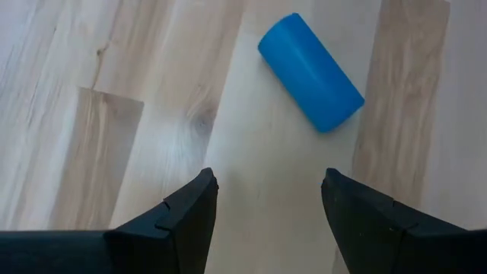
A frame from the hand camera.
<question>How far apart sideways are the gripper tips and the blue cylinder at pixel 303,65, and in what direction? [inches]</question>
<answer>Right 0.8 in</answer>
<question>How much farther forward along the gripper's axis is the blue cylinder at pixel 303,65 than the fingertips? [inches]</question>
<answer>Approx. 1.4 in</answer>
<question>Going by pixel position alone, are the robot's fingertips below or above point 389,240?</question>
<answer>Above</answer>
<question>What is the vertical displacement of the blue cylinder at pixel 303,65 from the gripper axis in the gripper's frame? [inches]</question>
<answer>Up 1.9 in</answer>
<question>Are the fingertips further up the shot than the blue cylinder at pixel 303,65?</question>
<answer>No</answer>
